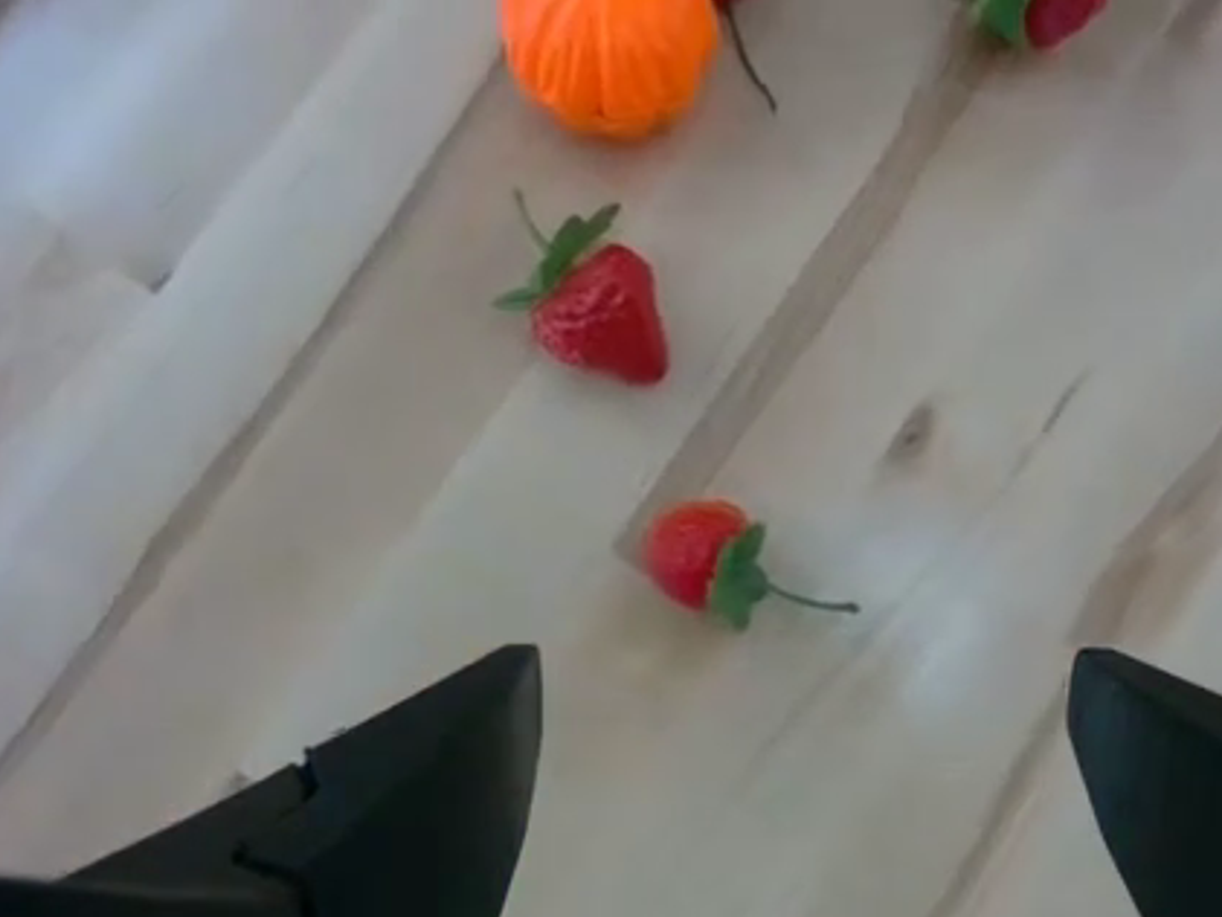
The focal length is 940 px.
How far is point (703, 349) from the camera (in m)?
0.243
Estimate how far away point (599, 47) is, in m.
0.214
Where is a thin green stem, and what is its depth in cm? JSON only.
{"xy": [822, 605], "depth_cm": 23.5}
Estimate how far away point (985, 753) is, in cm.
23.9
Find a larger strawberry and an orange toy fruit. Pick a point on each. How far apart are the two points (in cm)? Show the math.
Larger strawberry: pixel (590, 300), depth: about 21.4 cm
Orange toy fruit: pixel (611, 50), depth: about 21.4 cm
Difference in the image plane: about 5.8 cm
Depth difference = 21.4 - 21.4 = 0.0 cm
Total distance = sqrt(difference in the image plane^2 + depth difference^2) = sqrt(5.8^2 + 0.0^2) = 5.8 cm
